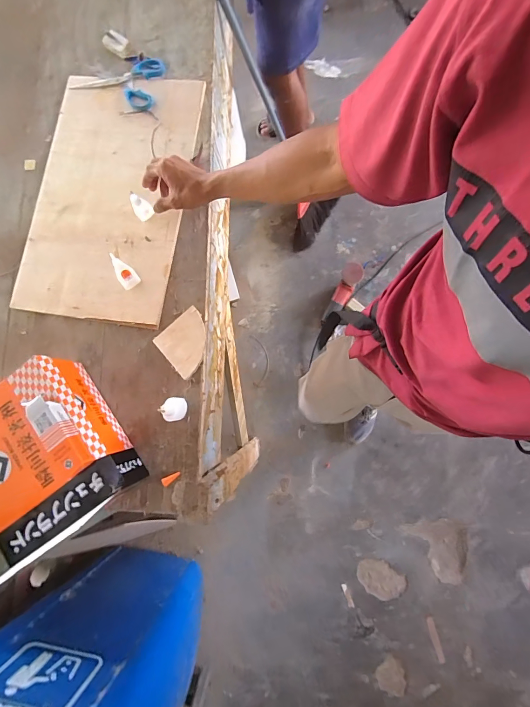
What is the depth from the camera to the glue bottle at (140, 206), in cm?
62.7
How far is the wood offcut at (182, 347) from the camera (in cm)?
63.2
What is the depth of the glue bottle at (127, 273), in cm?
65.7
